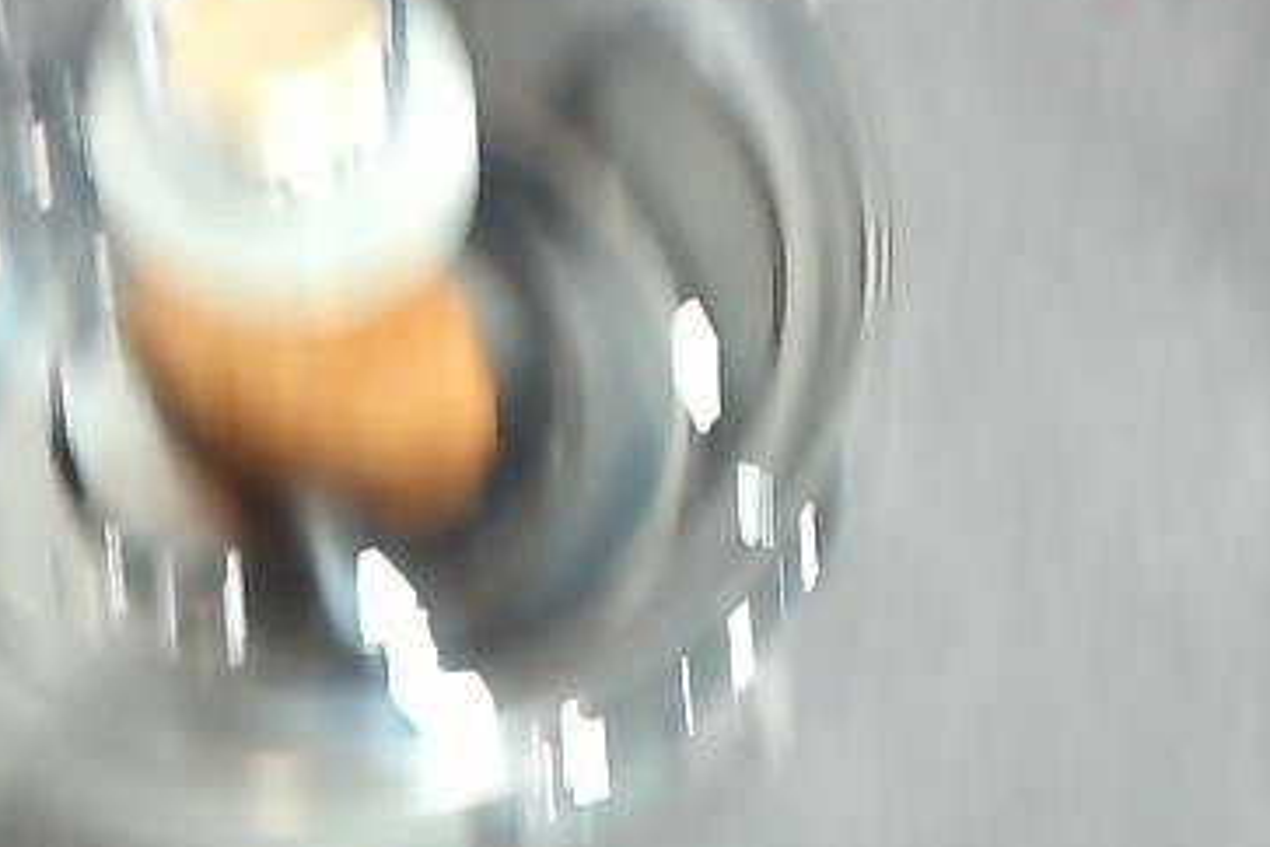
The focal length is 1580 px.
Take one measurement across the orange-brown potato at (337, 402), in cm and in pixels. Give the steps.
Actual size ≈ 8.5 cm
Endpoints: (162, 402), (495, 402)
Size in pixels = 495 − 162 = 333 px
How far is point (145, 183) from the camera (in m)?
0.28
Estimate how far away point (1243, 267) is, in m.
0.48
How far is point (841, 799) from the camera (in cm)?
43.5
